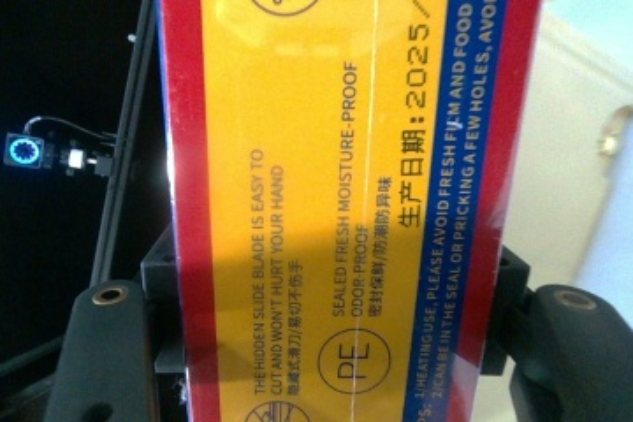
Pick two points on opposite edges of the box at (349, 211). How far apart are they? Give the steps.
Physical size ≈ 5.7 cm
Edge pixels: (174, 211), (505, 211)
Size in the image = 505 − 174 = 331 px
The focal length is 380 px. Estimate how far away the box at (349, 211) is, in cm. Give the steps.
Depth = focal length × physical size / size in the image = 380 × 5.7 / 331 = 6.5 cm
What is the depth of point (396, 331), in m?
0.07
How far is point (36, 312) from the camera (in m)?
0.95
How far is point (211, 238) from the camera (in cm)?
6.7
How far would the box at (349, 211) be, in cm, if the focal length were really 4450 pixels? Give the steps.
Depth = focal length × physical size / size in the image = 4450 × 5.7 / 331 = 76.6 cm
